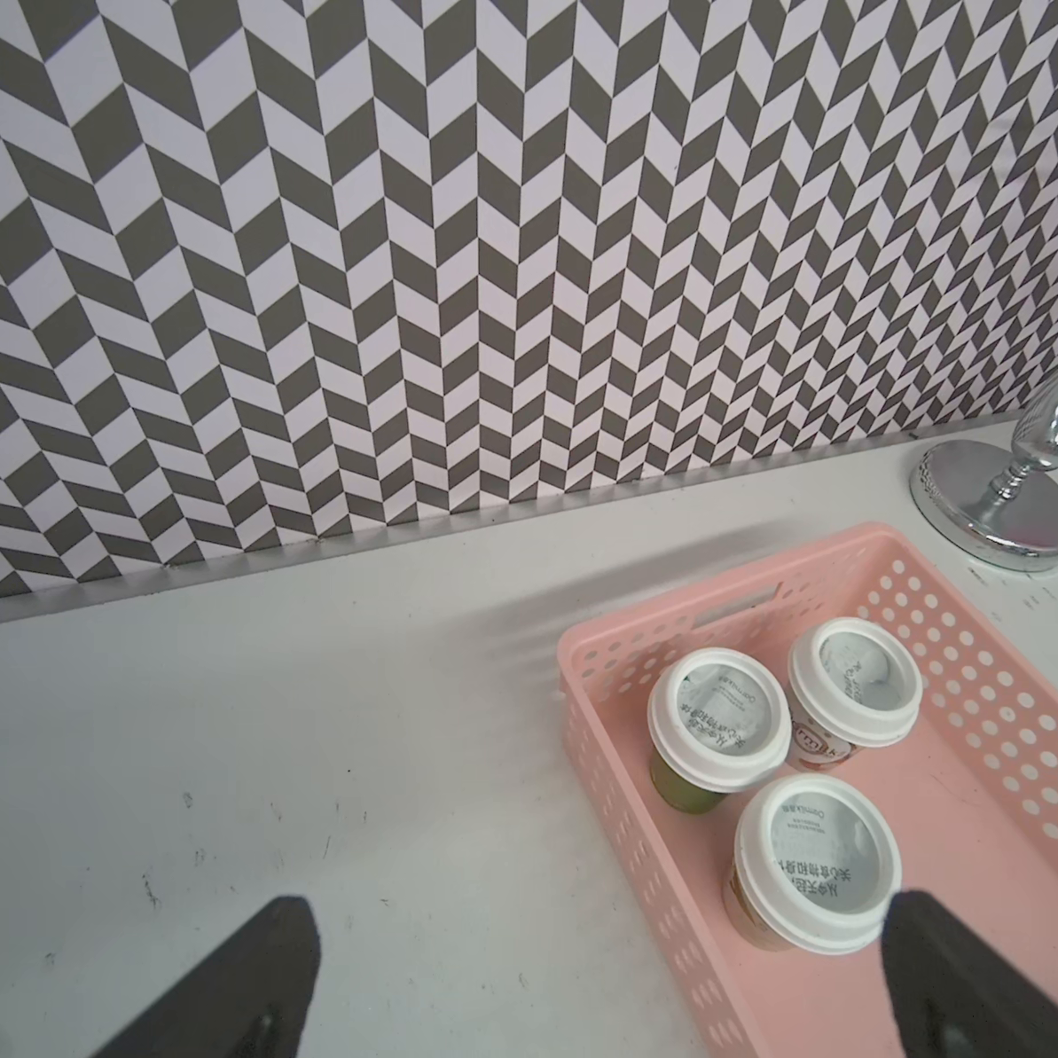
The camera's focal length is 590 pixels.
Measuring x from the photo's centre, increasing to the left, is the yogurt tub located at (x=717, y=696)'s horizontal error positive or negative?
Negative
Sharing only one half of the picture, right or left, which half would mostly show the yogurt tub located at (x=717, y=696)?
Right
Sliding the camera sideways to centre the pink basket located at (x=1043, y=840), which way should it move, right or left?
Right
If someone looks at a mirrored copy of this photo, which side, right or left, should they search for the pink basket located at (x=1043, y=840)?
Left
